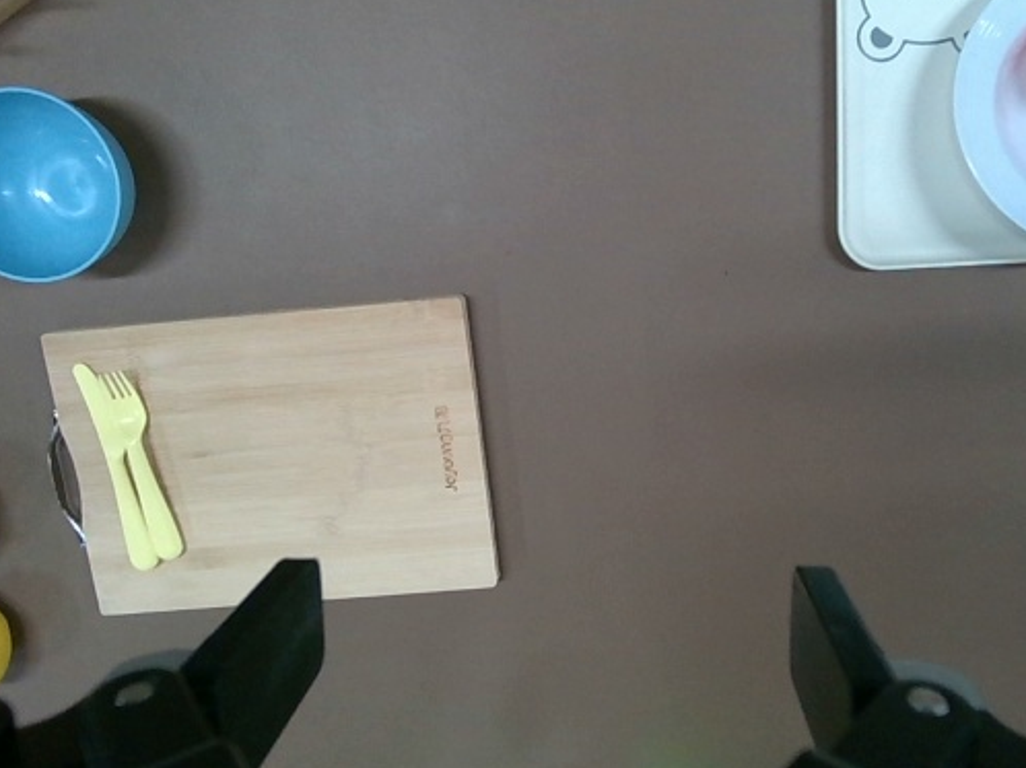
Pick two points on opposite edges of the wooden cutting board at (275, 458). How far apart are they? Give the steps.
Real span: about 32.6 cm
Edges: (76, 476), (481, 441)
Span in pixels = sqrt((481 - 76)^2 + (476 - 441)^2) = 407 px
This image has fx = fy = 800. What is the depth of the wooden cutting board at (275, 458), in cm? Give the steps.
Depth = focal length * real span / span in pixels = 800 * 32.6 / 407 = 64.1 cm
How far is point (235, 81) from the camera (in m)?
0.593
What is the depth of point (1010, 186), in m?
0.600
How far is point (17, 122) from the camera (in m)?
0.568
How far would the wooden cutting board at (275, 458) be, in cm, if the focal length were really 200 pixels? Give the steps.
Depth = focal length * real span / span in pixels = 200 * 32.6 / 407 = 16.0 cm
